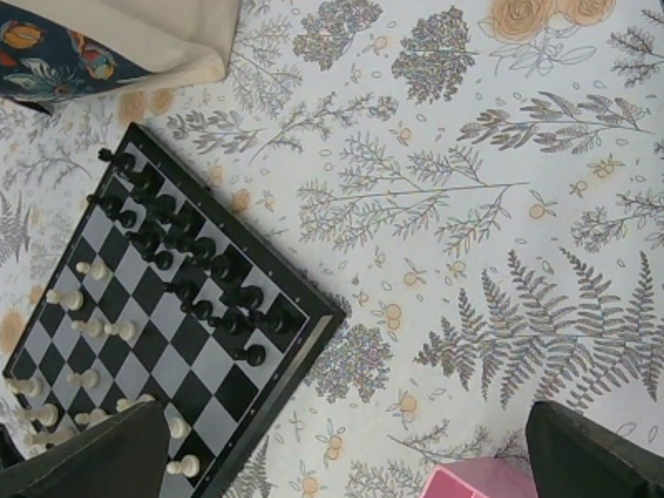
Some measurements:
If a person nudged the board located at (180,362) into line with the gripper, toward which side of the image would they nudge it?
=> Right.
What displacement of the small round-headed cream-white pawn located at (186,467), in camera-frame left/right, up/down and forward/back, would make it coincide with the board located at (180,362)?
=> Left 0.009 m, up 0.077 m, forward 0.017 m.
